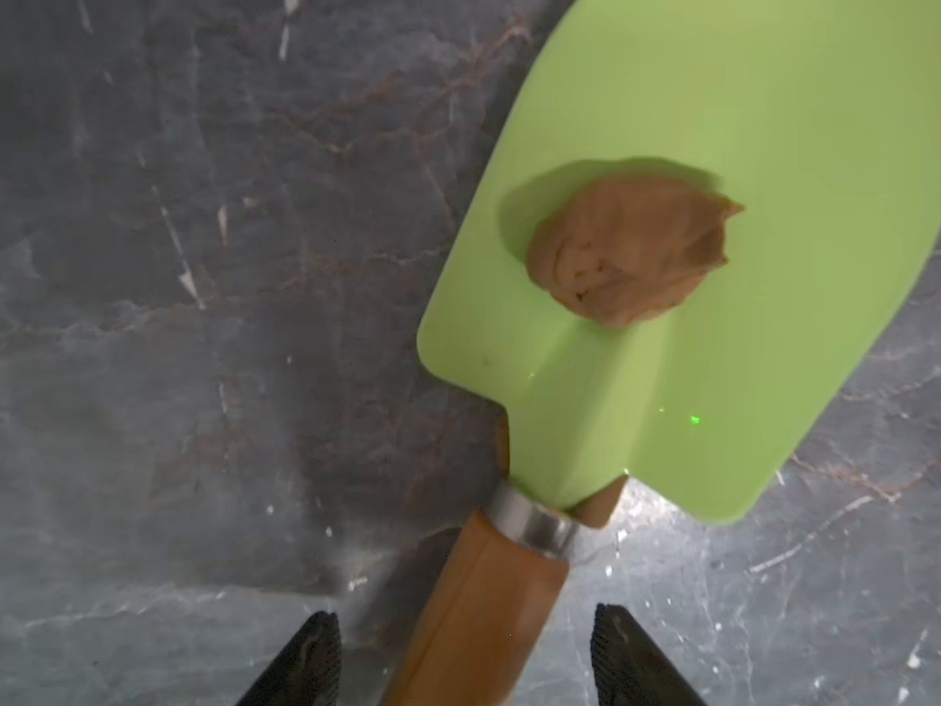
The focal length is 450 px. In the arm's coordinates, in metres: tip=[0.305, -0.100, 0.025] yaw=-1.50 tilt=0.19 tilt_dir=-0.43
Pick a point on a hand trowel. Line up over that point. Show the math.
Hand trowel: pixel (818, 229)
Where the gripper would land: (467, 640)
Error right in the image ~ 0.065 m
Error up in the image ~ 0.078 m
Image right, in the arm's axes = (cos(yaw), sin(yaw)) = (cos(-1.50), sin(-1.50)) = (0.071, -0.997)
Image up, in the arm's axes = (-sin(yaw), cos(yaw)) = (0.997, 0.071)
Move = error right * image right + error up * image up = 0.065 * (0.071, -0.997) + 0.078 * (0.997, 0.071) = (0.082, -0.059) m
New position = tip + move = (0.305, -0.100) + (0.082, -0.059) = (0.387, -0.159) m
Length of the move = sqrt(0.082**2 + (-0.059)**2) = 0.101 m
Lined up to begin with (within 0.02 m)? 0.101 >= 0.02, so no
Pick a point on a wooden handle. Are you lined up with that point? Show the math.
Wooden handle: pixel (473, 663)
Where the gripper would land: (467, 640)
Error right in the image ~ 0.000 m
Error up in the image ~ 0.006 m (as if seen from straight overhead; perspective puts the point's pixel below the landing spot)
Image right, in the arm's axes = (cos(yaw), sin(yaw)) = (cos(-1.50), sin(-1.50)) = (0.071, -0.997)
Image up, in the arm's axes = (-sin(yaw), cos(yaw)) = (0.997, 0.071)
Move = error right * image right + error up * image up = 0.000 * (0.071, -0.997) + 0.006 * (0.997, 0.071) = (0.006, 0.000) m
New position = tip + move = (0.305, -0.100) + (0.006, 0.000) = (0.311, -0.100) m
Length of the move = sqrt(0.006**2 + 0.000**2) = 0.006 m
Lined up (within 0.02 m)? 0.006 < 0.02, so yes
